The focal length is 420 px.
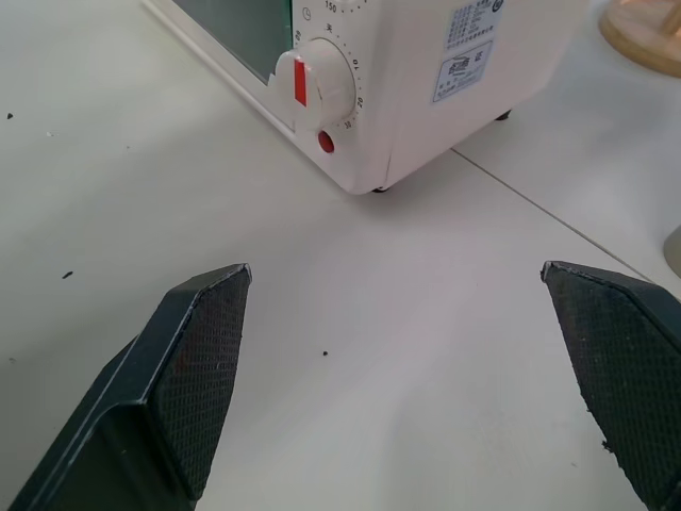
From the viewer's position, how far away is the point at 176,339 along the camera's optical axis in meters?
0.07

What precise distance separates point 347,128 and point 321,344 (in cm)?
10.4

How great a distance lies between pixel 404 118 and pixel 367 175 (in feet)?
0.11

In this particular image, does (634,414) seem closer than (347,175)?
Yes

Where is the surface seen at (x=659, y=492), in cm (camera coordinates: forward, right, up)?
(6.5, 5.1, -3.7)

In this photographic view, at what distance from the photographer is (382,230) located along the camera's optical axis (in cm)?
24.6

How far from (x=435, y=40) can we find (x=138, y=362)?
0.17 meters

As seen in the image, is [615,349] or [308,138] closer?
[615,349]

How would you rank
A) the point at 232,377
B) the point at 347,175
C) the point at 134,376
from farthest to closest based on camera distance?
the point at 347,175 > the point at 232,377 > the point at 134,376

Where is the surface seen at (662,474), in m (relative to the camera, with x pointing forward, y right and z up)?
(0.064, 0.051, -0.034)

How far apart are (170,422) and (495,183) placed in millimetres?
257

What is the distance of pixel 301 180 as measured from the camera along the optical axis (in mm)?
265

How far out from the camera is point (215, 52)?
0.29 m

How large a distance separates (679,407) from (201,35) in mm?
323

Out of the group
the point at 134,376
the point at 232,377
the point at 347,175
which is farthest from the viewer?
the point at 347,175

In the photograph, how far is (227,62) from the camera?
0.28 meters

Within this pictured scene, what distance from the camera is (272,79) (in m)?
0.24

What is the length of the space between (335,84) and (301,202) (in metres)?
0.09

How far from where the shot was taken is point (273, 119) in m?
0.26

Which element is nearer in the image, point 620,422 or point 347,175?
point 620,422

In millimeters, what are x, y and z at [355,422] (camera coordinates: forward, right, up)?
(180, 9, -72)

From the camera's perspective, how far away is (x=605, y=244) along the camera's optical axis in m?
0.25

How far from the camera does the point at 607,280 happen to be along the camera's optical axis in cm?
8.0
